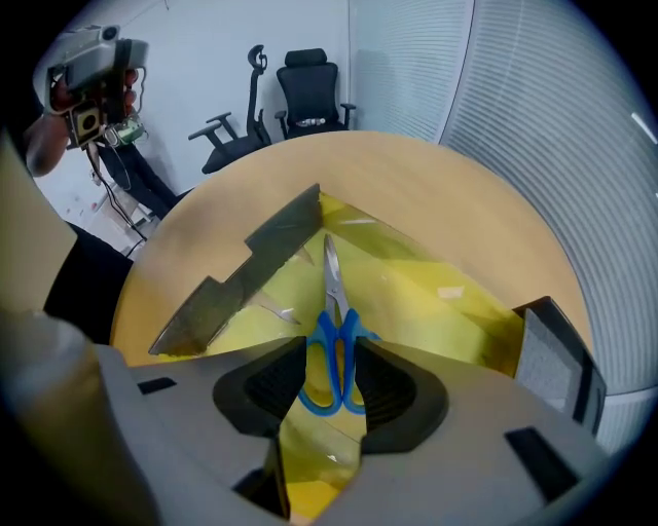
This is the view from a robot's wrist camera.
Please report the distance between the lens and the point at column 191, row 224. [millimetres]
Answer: ~200 millimetres
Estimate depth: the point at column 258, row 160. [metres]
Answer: ~0.277 metres
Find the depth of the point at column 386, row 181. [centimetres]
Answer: ~22.4 centimetres
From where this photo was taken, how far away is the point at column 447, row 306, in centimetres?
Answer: ~12.4 centimetres
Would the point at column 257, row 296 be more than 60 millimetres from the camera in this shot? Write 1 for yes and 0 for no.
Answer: 1
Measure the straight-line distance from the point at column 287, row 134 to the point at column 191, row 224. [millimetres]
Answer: ~1371 millimetres
